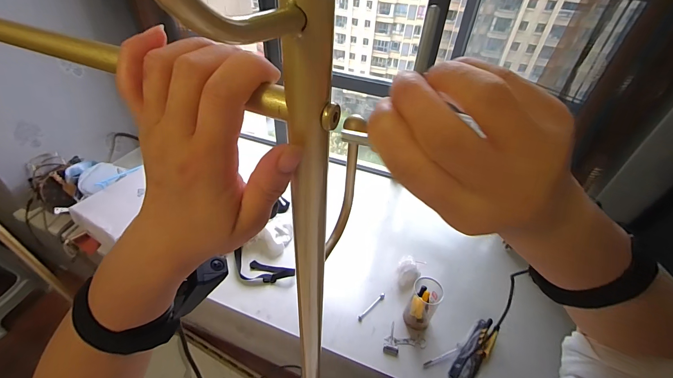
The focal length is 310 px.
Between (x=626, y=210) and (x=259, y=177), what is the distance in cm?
142.0

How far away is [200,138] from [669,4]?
1102mm

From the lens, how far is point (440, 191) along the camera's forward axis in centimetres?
12.2

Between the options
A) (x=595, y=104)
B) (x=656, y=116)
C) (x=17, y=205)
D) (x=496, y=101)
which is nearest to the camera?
(x=496, y=101)

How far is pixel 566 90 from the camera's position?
1.02 m

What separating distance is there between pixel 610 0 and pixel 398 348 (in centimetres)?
117.1

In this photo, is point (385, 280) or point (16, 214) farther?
point (16, 214)

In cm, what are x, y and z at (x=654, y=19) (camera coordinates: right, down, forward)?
(78.7, -42.1, 75.7)

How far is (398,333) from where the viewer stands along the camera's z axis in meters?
0.99

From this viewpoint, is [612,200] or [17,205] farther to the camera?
[17,205]

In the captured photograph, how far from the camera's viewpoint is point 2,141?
1.17 m

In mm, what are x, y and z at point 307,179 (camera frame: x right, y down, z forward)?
(-15, -5, 164)

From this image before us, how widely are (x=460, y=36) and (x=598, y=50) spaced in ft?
1.92

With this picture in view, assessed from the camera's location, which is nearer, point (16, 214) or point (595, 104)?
point (595, 104)

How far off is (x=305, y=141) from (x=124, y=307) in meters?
0.17

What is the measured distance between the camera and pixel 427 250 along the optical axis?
4.148ft

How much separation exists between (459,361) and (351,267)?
45.0cm

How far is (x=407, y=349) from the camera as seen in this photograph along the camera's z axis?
95.3 cm

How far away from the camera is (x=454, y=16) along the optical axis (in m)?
1.34

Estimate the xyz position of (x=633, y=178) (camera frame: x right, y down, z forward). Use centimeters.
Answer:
(101.9, -3.4, 104.9)

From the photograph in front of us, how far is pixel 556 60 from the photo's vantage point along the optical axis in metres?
1.01

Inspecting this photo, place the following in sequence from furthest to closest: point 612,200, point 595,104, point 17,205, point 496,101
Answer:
1. point 17,205
2. point 612,200
3. point 595,104
4. point 496,101

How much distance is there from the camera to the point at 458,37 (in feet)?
4.53
